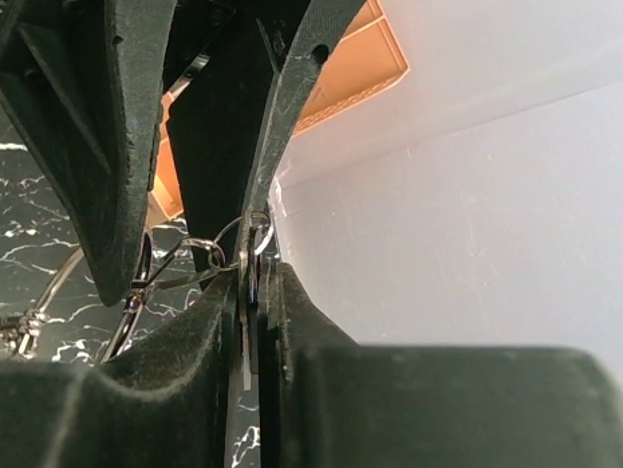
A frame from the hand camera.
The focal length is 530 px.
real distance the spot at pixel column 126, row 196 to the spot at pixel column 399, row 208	66.2 cm
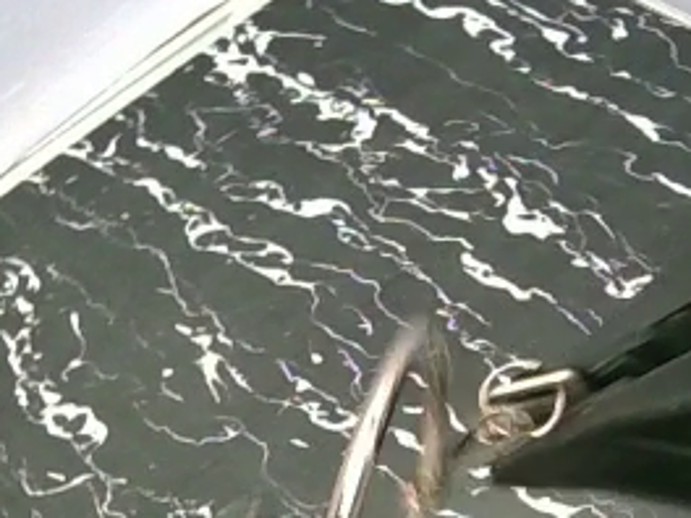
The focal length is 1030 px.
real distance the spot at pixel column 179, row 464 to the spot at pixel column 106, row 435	4.9 cm
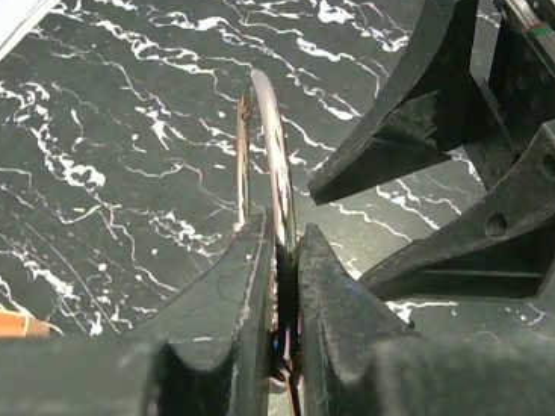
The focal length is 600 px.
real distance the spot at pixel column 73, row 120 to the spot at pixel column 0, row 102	8.7 cm
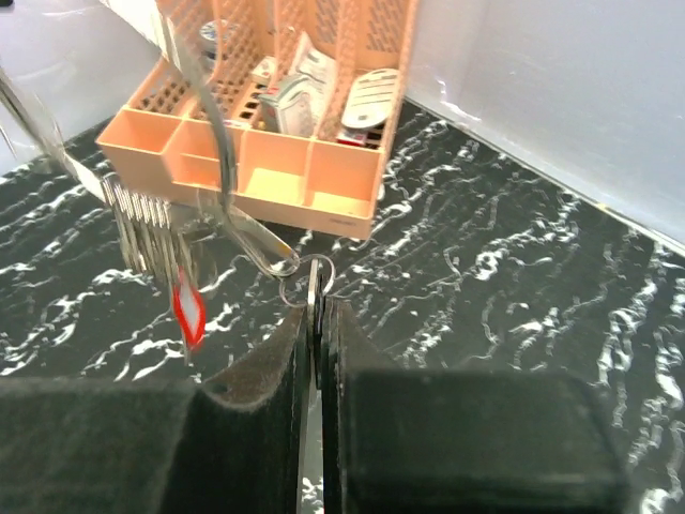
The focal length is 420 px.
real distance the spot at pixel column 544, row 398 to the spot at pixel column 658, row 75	56.7 cm
